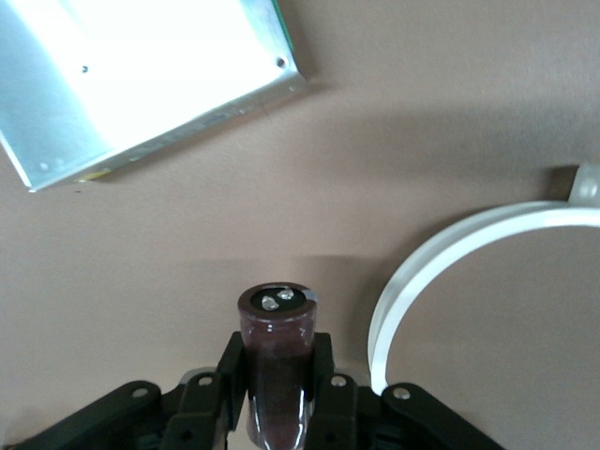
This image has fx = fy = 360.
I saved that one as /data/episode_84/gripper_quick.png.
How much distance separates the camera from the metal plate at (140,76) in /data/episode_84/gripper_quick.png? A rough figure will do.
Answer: Approximately 6 inches
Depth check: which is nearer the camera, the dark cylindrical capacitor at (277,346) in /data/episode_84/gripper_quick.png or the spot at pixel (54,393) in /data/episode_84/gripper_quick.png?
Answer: The dark cylindrical capacitor at (277,346) in /data/episode_84/gripper_quick.png
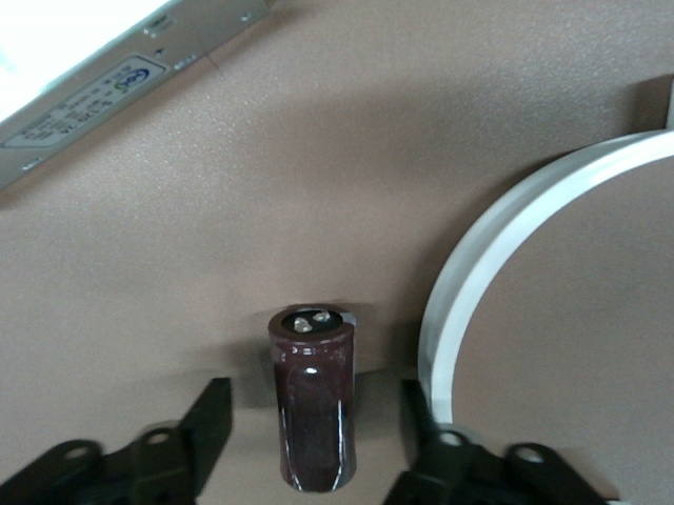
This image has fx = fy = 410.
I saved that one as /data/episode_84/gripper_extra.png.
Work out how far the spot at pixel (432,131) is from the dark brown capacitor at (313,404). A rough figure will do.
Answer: Approximately 4 inches
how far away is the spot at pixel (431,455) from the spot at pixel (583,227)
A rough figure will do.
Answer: Approximately 4 inches
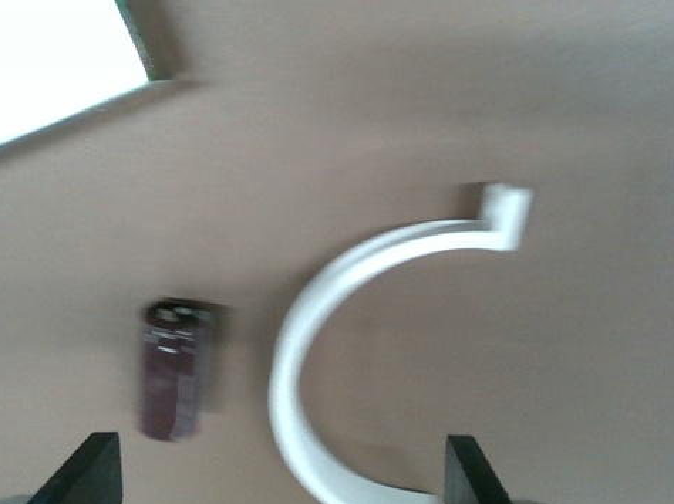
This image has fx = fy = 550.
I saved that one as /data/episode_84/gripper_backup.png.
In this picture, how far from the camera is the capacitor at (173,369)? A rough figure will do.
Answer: Approximately 9 inches
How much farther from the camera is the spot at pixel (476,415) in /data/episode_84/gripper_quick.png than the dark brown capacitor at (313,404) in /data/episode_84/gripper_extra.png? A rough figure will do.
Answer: 3 inches
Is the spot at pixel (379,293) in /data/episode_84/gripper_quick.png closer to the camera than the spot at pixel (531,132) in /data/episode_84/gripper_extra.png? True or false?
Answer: False
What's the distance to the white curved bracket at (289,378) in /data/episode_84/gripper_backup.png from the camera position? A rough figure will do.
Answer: Approximately 10 inches
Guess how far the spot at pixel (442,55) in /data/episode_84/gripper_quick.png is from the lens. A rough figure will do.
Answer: Approximately 6 inches
